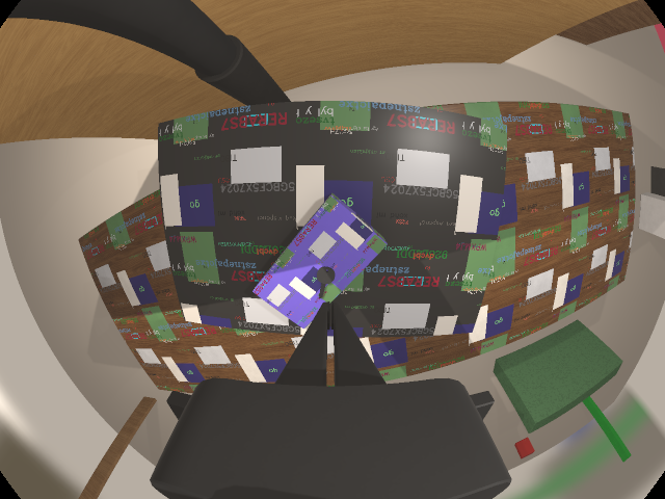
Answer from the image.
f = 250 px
What's the distance to the key located at column 324, row 278 from the camera position?
~36.4 cm.

camera to the box located at column 314, row 252 distance pls
~35.5 cm.

Range to pixel column 540, row 110?
~29.4 cm.

Is pixel column 526, row 316 or is pixel column 177, row 95 the farther one from the camera?
Pixel column 177, row 95.

Is pixel column 298, row 276 at less than 90 cm from the camera?
Yes.

What distance is pixel column 264, row 63 from the camera at?
~56.5 cm.

